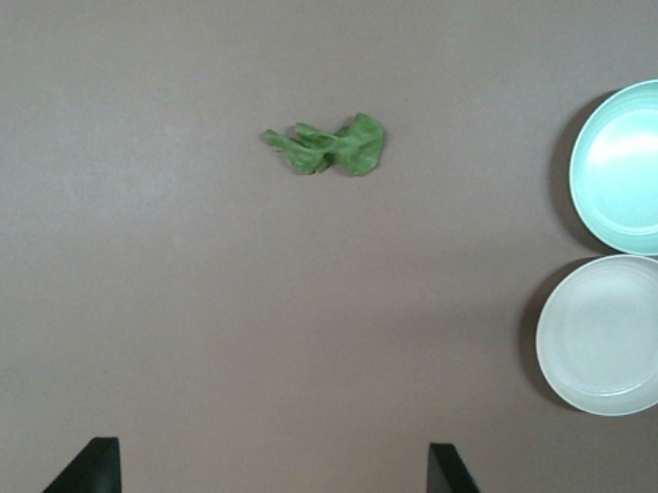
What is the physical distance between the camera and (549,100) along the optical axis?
0.624 m

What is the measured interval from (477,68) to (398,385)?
389 millimetres

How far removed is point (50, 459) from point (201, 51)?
21.14 inches

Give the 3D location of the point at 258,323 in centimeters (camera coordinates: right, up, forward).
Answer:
(-8.7, -9.5, 63.1)

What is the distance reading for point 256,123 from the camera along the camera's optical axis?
611 millimetres

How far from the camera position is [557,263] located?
642 millimetres

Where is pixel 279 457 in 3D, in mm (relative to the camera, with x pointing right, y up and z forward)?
(-63, -267, 647)

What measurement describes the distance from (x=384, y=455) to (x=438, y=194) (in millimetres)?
333

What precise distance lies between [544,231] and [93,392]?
0.586 metres

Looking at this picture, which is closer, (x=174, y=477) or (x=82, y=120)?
(x=82, y=120)

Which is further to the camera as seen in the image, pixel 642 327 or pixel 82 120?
pixel 642 327

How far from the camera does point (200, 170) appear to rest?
2.009 ft

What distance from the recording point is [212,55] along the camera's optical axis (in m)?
0.602

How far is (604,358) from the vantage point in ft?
2.124

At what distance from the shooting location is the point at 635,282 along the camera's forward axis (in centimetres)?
63.9

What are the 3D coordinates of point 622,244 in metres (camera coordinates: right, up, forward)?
(0.342, 0.002, 0.622)

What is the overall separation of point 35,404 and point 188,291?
0.243 m

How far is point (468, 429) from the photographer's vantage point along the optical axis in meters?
0.655

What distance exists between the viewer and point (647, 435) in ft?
2.189

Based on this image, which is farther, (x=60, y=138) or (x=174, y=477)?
(x=174, y=477)

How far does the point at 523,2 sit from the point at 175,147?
16.99 inches
